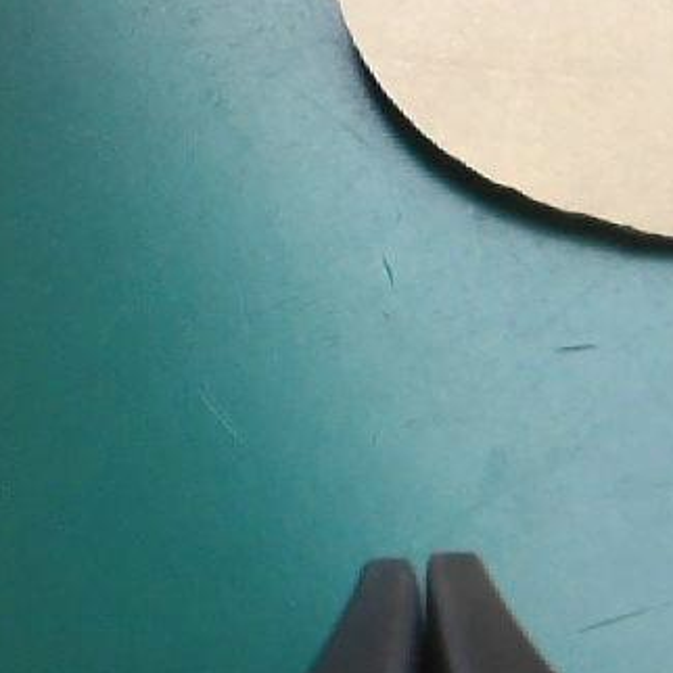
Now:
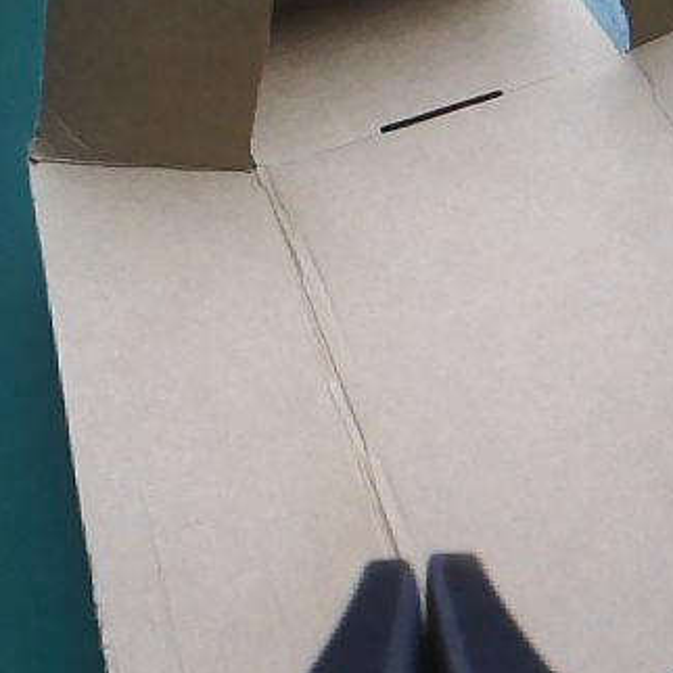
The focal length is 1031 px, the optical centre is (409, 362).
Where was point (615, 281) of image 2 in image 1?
out of view
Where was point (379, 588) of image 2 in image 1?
on the gripper
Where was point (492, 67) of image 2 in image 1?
out of view
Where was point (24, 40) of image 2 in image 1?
out of view
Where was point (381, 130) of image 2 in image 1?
out of view
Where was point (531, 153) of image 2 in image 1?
out of view
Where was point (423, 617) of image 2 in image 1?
on the gripper
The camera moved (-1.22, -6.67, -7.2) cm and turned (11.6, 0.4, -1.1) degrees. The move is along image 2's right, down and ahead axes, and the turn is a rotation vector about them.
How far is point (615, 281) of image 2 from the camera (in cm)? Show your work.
In image 1: out of view, so can't triangulate
Estimated depth ≈ 41.1 cm
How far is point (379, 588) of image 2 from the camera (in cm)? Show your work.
In image 1: it moves with the camera, so can't triangulate
Estimated depth ≈ 10.7 cm
